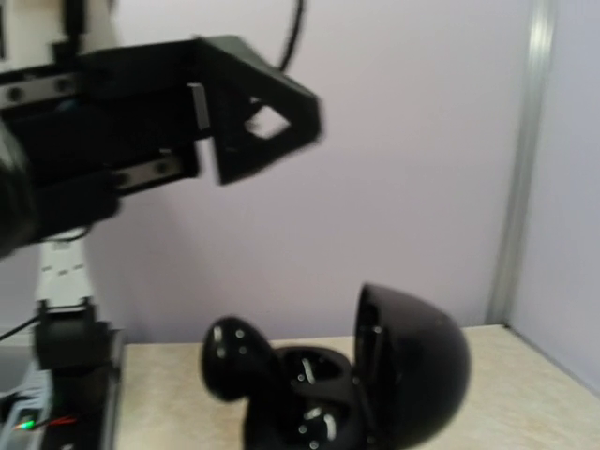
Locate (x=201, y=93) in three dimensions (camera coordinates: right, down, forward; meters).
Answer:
(-0.041, -0.058, 0.203)

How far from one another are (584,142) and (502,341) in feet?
1.27

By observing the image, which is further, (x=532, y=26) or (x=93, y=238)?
(x=532, y=26)

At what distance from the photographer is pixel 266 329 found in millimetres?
831

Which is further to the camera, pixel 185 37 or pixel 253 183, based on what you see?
pixel 253 183

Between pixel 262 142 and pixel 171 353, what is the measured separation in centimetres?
60.2

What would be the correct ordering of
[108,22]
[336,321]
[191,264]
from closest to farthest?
[108,22], [191,264], [336,321]

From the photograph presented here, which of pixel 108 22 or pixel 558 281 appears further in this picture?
pixel 558 281

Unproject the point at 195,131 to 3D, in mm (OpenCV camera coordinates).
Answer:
(-46, -43, 214)

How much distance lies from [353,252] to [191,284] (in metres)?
0.28

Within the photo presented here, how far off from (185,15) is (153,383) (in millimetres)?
522

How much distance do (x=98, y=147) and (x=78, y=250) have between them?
349 mm

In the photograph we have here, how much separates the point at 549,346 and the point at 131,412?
73.2 centimetres

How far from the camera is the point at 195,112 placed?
21.1 centimetres

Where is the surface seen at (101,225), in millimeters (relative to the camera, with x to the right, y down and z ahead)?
(-298, 0, 708)

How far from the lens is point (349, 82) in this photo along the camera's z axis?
747 mm

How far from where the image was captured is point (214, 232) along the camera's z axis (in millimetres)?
759

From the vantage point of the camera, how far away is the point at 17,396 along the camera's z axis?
55.1cm

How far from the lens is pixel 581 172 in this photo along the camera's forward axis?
0.75 metres

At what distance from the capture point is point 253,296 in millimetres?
808

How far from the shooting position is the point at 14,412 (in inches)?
20.40

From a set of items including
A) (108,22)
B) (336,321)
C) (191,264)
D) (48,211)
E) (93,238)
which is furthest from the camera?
(336,321)

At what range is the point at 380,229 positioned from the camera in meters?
0.84
